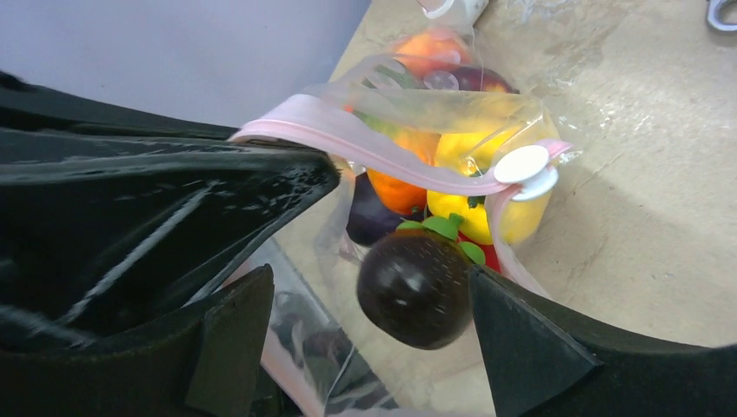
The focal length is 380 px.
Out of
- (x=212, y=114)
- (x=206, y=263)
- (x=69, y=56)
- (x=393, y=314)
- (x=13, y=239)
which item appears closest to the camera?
(x=13, y=239)

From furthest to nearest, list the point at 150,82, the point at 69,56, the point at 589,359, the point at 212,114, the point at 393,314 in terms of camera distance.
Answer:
the point at 212,114 > the point at 150,82 > the point at 69,56 > the point at 393,314 > the point at 589,359

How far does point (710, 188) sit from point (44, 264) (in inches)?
12.61

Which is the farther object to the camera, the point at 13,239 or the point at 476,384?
the point at 476,384

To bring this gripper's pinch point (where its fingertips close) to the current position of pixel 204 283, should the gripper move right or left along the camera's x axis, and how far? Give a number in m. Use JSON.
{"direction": "left", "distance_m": 0.048}

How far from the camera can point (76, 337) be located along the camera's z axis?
0.10 metres

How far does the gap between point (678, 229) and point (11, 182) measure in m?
0.31

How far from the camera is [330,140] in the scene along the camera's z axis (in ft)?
0.33

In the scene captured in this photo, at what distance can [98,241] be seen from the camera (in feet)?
0.31

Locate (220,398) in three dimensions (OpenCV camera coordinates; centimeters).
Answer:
(-4.0, 4.8, 9.7)

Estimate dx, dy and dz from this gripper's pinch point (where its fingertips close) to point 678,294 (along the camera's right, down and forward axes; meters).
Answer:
(0.188, 0.023, 0.081)

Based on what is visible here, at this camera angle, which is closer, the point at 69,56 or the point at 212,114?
the point at 69,56

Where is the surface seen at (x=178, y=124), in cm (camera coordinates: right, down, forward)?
(-5.3, -2.4, 10.1)

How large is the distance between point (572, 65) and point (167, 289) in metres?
0.32

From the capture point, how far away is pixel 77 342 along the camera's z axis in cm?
9.5

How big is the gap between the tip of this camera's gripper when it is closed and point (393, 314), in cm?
2.5

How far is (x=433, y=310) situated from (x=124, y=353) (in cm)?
11.9

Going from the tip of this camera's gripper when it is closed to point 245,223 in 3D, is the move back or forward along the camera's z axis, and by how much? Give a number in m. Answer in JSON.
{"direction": "back", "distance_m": 0.040}

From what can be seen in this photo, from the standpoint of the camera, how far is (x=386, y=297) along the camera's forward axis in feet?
0.54

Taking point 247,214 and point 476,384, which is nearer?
point 247,214

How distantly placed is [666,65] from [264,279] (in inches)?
11.76

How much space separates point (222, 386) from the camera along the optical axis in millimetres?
98

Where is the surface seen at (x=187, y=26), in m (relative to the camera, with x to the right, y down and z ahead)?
(-0.208, -0.207, 0.414)

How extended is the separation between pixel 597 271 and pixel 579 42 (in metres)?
0.18

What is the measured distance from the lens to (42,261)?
0.299 ft

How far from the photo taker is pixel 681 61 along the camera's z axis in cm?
25.3

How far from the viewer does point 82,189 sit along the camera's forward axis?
3.32 inches
